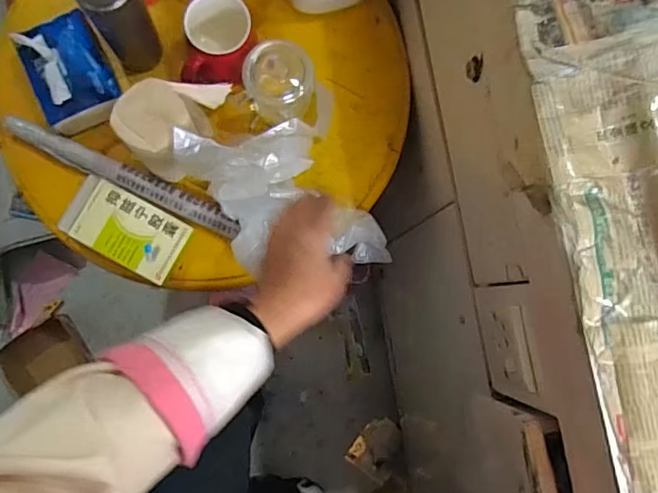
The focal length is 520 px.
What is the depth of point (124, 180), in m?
0.676
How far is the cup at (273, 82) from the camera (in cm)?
67.7
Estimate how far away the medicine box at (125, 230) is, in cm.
68.9
